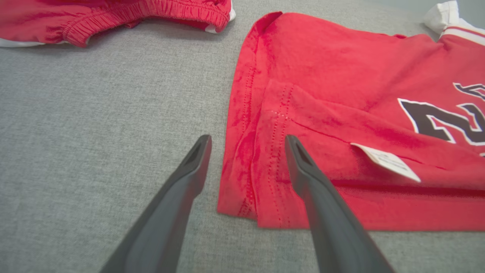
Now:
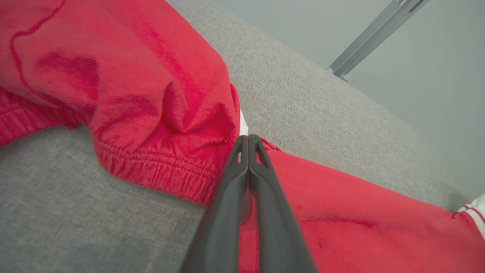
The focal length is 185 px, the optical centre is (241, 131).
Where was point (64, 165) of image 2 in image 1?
[134, 39]
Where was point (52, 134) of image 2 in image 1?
[122, 31]
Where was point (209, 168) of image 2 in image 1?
[208, 5]
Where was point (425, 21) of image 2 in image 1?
out of view
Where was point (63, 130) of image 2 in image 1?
[127, 29]
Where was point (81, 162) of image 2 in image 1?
[142, 37]
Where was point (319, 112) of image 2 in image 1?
out of view
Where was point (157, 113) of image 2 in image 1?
out of view
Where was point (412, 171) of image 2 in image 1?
[385, 16]
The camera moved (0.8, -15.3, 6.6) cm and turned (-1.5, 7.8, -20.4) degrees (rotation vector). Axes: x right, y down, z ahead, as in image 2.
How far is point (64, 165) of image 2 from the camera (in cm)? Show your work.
Same point in image 1: (134, 39)
Lens distortion: too large to triangulate
Estimated depth ≈ 10.0 cm
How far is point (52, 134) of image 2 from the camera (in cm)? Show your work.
Same point in image 1: (122, 31)
Lens distortion: too large to triangulate
Estimated depth ≈ 10.4 cm
